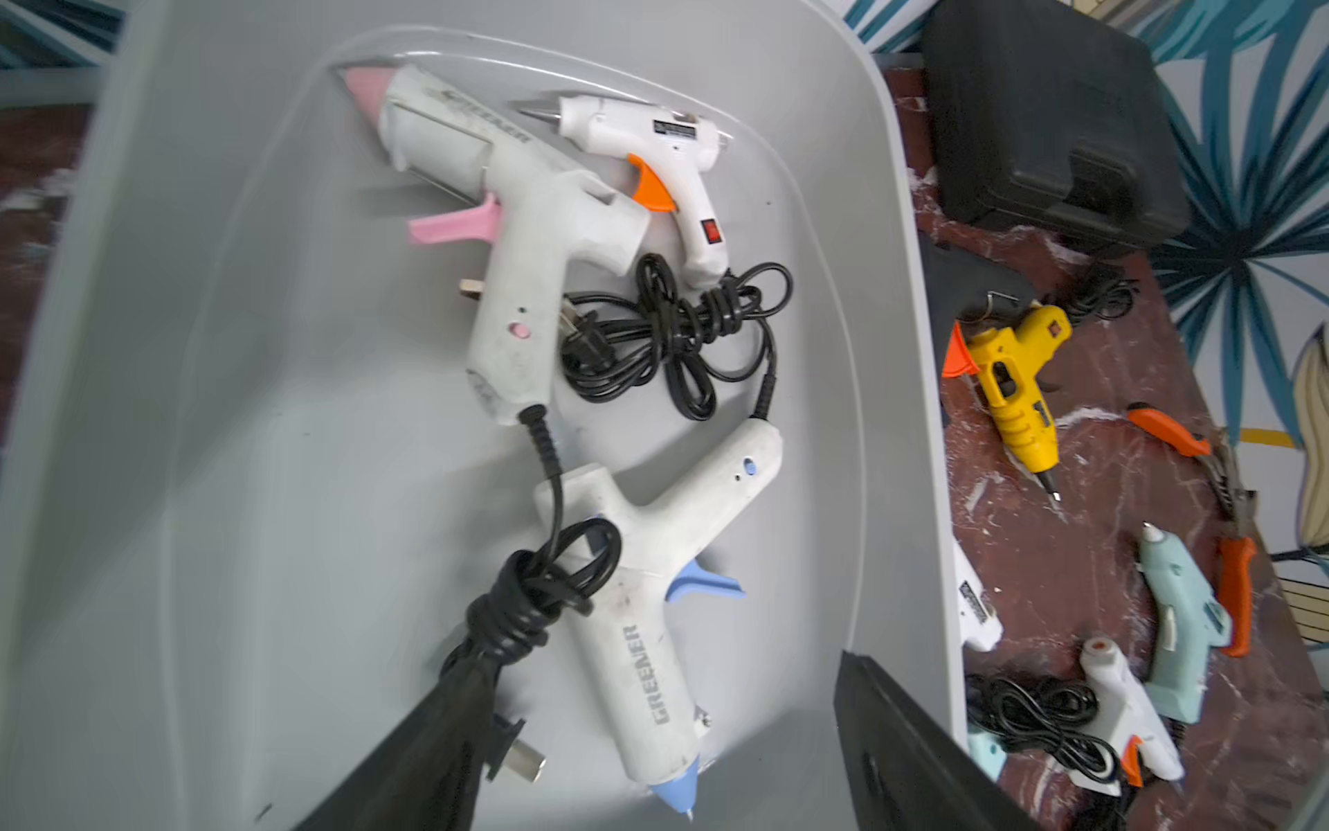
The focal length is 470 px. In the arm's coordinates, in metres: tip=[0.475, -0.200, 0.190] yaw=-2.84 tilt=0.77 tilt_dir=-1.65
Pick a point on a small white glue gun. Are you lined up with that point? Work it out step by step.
Small white glue gun: pixel (671, 143)
Going straight down, the gripper lands at: (576, 606)
Error right in the image ≈ 0.054 m
Error up in the image ≈ 0.247 m
Image right, in the arm's axes = (cos(yaw), sin(yaw)) = (cos(-2.84), sin(-2.84)) = (-0.955, -0.297)
Image up, in the arm's axes = (-sin(yaw), cos(yaw)) = (0.297, -0.955)
Move = error right * image right + error up * image up = 0.054 * (-0.955, -0.297) + 0.247 * (0.297, -0.955) = (0.022, -0.252) m
New position = tip + move = (0.475, -0.200) + (0.022, -0.252) = (0.497, -0.452) m
Length of the move = sqrt(0.022^2 + (-0.252)^2) = 0.253 m
Lined up (within 0.02 m)? 0.253 >= 0.02, so no
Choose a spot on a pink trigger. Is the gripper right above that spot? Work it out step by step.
Pink trigger: pixel (473, 223)
Going straight down, the gripper lands at: (576, 606)
Error right in the image ≈ -0.054 m
Error up in the image ≈ 0.163 m
Image right, in the arm's axes = (cos(yaw), sin(yaw)) = (cos(-2.84), sin(-2.84)) = (-0.955, -0.297)
Image up, in the arm's axes = (-sin(yaw), cos(yaw)) = (0.297, -0.955)
Move = error right * image right + error up * image up = -0.054 * (-0.955, -0.297) + 0.163 * (0.297, -0.955) = (0.100, -0.140) m
New position = tip + move = (0.475, -0.200) + (0.100, -0.140) = (0.575, -0.340) m
Length of the move = sqrt(0.100^2 + (-0.140)^2) = 0.172 m
Lined up (within 0.02 m)? 0.172 >= 0.02, so no
